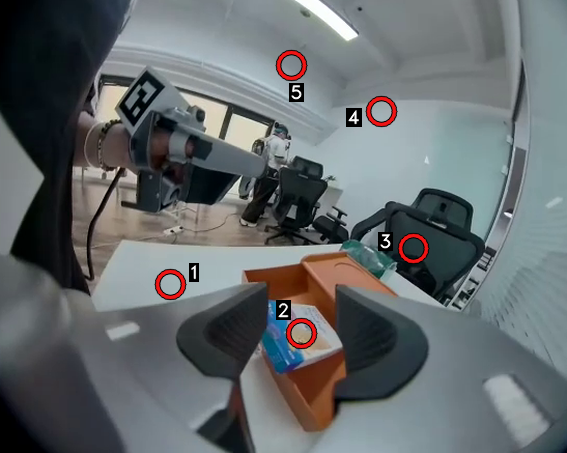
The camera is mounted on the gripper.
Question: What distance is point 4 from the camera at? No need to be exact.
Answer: around 6 feet

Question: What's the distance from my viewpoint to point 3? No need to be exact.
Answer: around 2 feet

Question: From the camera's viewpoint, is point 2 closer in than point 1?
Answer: yes

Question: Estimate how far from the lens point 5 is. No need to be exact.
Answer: around 7 feet

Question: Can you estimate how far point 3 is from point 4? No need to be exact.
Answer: around 8 feet

